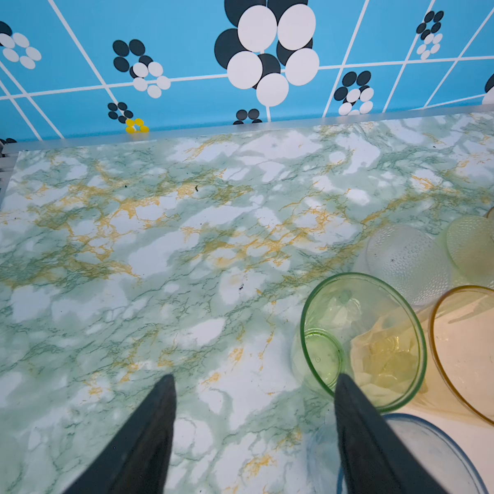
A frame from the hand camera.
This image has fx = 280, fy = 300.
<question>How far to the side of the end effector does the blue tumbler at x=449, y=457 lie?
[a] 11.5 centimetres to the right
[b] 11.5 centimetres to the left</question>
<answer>[a] 11.5 centimetres to the right</answer>
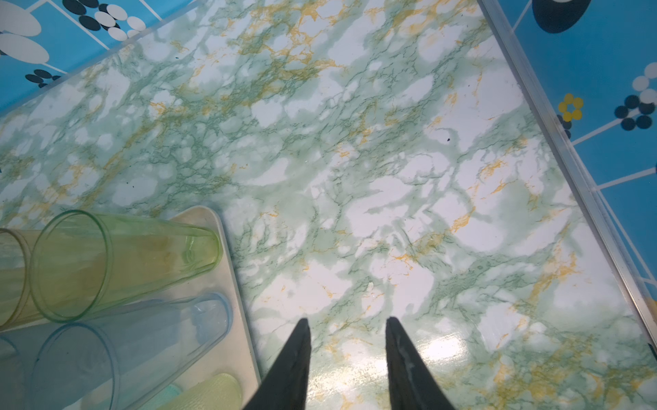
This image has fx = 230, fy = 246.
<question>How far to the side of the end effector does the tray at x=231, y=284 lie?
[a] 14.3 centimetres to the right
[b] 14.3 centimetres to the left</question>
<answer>[b] 14.3 centimetres to the left</answer>
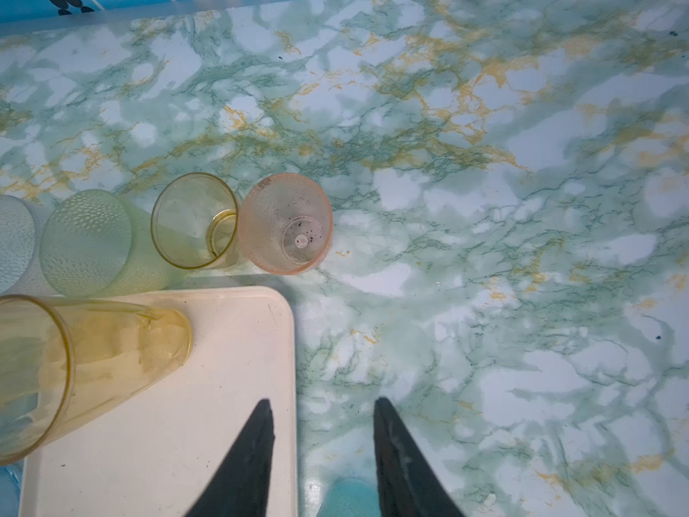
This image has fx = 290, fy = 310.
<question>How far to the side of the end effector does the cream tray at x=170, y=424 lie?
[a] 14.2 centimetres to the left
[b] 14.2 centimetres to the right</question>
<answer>[a] 14.2 centimetres to the left</answer>
